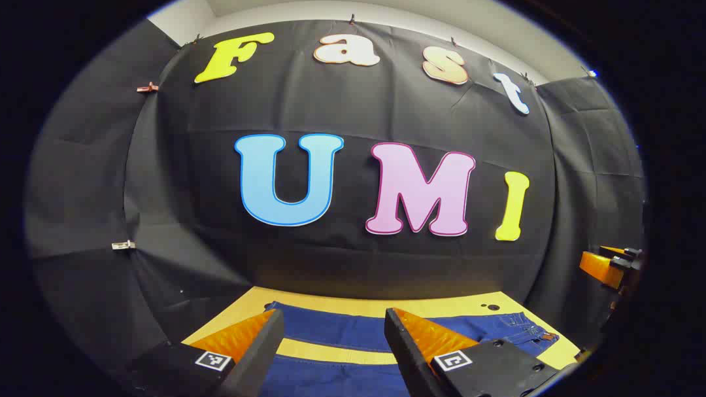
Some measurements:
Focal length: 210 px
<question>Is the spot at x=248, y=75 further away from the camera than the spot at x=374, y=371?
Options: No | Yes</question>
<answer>Yes</answer>
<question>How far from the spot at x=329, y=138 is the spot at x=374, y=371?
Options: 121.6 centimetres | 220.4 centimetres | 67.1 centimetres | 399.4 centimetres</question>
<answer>67.1 centimetres</answer>
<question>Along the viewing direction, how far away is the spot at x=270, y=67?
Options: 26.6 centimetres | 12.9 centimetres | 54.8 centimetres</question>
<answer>54.8 centimetres</answer>
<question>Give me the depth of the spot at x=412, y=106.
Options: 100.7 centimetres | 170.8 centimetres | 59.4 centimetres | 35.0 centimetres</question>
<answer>59.4 centimetres</answer>
